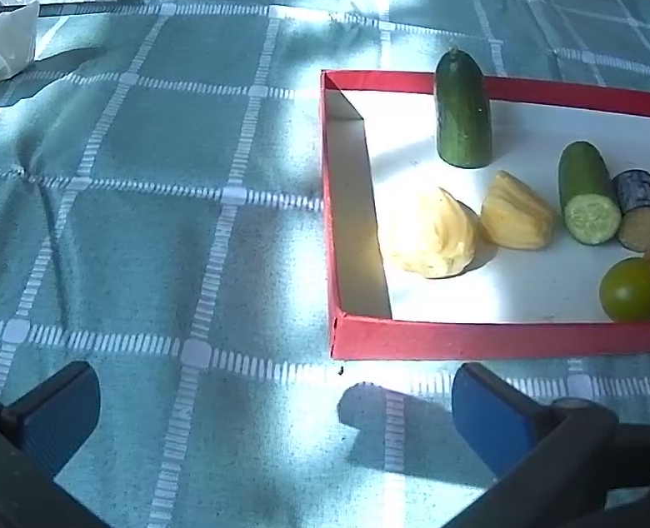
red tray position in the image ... (580, 336)
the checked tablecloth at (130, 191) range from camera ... 33 cm
